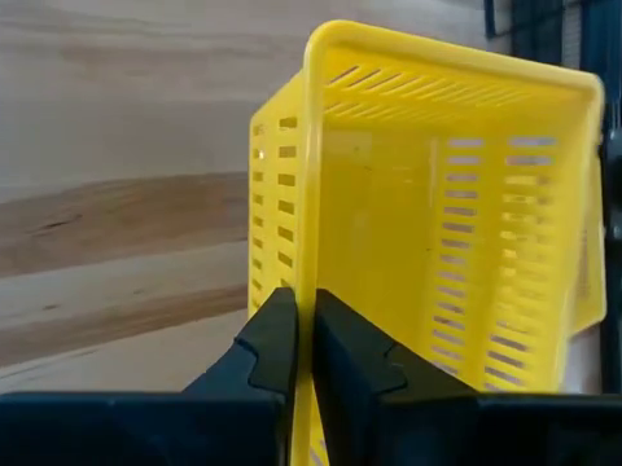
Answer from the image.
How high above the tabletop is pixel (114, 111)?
0.000 metres.
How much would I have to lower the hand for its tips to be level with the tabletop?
0.156 metres.
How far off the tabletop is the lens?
0.247 metres.
